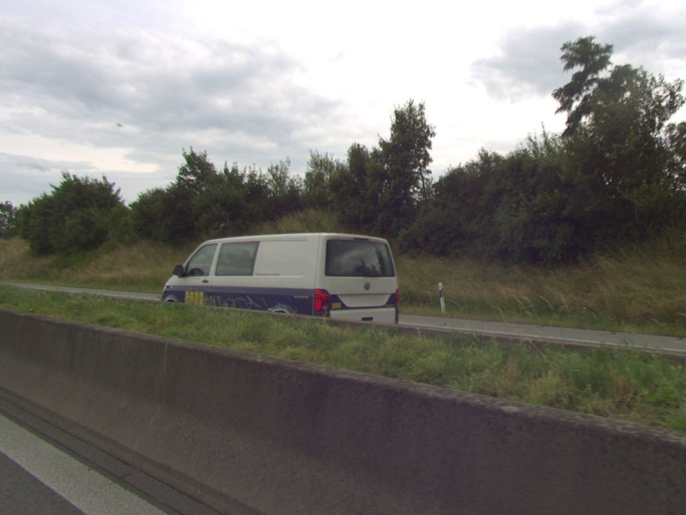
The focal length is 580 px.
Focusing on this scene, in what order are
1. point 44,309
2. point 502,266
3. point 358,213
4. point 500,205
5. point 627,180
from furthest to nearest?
point 358,213 → point 500,205 → point 627,180 → point 44,309 → point 502,266

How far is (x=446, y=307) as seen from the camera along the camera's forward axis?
6676mm

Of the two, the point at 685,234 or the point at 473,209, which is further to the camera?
the point at 473,209

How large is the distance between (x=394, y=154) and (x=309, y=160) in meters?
13.8

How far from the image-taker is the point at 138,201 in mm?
50338

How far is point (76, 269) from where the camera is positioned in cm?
5421

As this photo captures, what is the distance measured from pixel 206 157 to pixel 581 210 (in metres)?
33.5

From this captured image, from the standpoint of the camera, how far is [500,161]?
26.0 m

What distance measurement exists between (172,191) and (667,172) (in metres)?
35.5

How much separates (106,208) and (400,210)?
144 ft

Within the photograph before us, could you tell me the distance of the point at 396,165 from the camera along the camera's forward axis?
28.1 m

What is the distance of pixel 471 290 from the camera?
644 centimetres

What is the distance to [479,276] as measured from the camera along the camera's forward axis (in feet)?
21.1

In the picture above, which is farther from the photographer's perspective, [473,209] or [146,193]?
[146,193]

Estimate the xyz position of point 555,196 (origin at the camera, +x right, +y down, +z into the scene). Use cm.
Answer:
(794, -222, 2101)

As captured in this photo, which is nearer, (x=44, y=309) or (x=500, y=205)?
(x=44, y=309)

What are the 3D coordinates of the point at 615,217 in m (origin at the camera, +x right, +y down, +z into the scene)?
(10.47, -1.51, 21.41)

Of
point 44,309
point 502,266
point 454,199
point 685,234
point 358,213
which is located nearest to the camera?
point 502,266

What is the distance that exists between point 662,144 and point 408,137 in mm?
12651

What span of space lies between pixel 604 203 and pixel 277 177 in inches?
1151

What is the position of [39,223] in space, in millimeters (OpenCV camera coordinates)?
(-31743, -3564, 65033)

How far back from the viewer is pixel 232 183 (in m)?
48.1

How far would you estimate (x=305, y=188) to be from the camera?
46.4 meters
